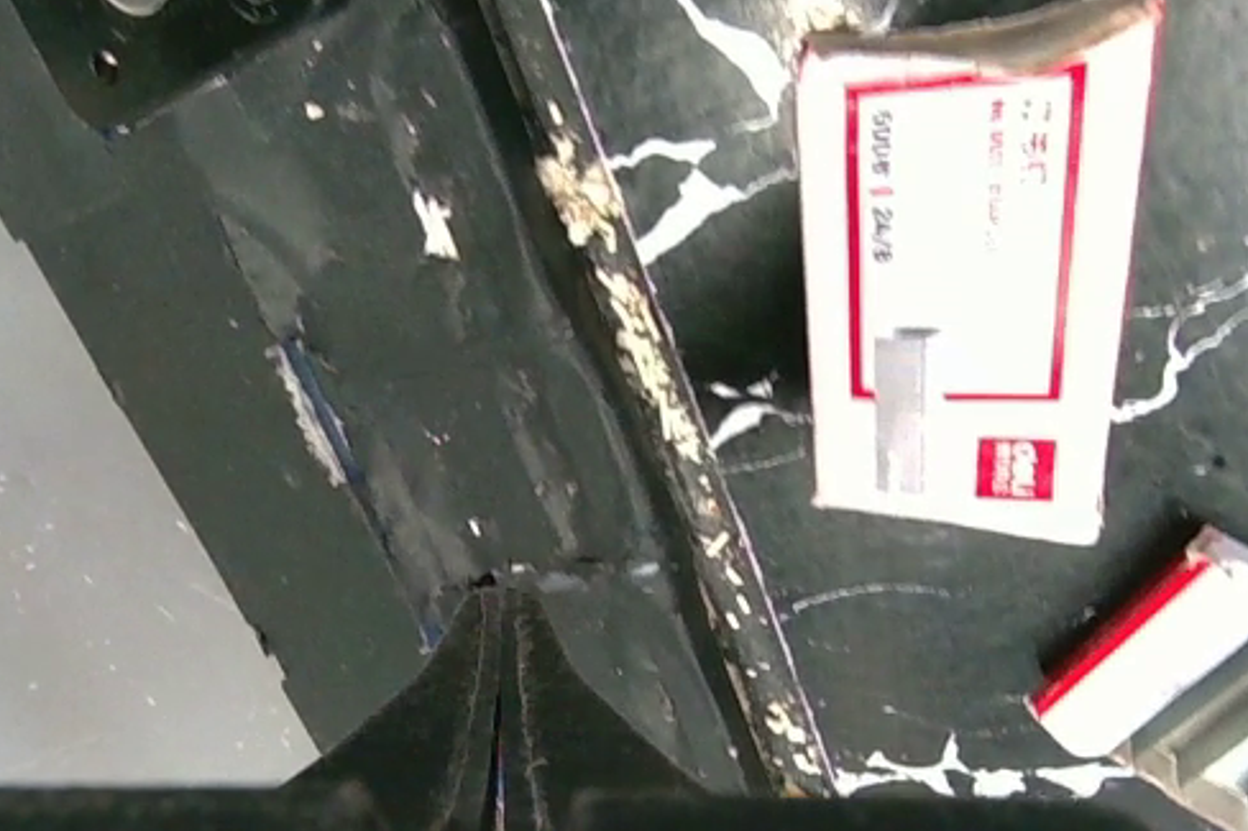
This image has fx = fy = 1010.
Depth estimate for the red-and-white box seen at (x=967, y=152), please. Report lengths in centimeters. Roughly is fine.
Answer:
12 centimeters
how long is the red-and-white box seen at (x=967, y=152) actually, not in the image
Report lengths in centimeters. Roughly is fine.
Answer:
7 centimeters
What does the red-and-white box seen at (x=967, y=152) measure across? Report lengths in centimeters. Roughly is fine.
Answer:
4 centimeters
